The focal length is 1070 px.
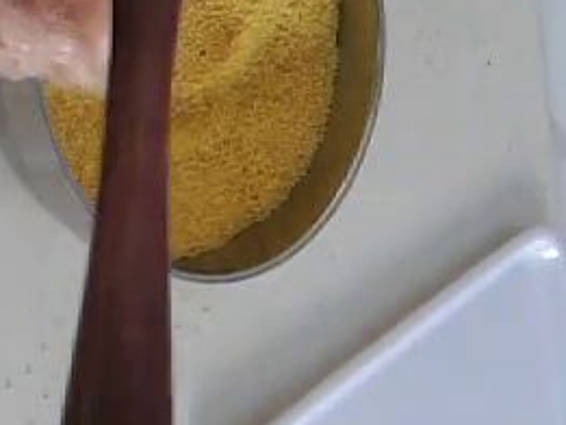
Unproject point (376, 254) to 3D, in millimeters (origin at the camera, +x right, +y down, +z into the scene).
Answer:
(40, 19, 481)

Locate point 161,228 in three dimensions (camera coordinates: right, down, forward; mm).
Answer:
(-13, 2, 112)

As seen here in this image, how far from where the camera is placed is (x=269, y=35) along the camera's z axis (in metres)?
0.351

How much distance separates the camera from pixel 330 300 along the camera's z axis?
0.460 metres

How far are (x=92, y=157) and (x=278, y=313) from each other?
0.503ft

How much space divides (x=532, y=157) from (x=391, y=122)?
0.387 ft

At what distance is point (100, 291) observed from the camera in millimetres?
108

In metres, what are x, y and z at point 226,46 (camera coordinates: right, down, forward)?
(-0.018, -0.052, 0.339)

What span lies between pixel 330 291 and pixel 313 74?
0.125 meters

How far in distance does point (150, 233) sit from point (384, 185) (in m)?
0.376

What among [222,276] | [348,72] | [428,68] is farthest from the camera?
[428,68]

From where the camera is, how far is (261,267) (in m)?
0.330

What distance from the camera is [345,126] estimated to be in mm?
365

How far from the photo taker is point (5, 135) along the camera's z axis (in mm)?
300

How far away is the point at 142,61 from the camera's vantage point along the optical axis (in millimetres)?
116

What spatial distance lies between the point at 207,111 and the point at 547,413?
333 millimetres

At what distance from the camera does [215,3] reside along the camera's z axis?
13.19 inches

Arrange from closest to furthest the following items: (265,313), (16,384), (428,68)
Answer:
(16,384) → (265,313) → (428,68)

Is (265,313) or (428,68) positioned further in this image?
(428,68)

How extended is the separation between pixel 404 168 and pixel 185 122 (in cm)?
17.9

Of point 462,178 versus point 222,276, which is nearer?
point 222,276

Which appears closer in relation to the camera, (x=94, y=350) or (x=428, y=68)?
(x=94, y=350)

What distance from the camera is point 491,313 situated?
0.548 m
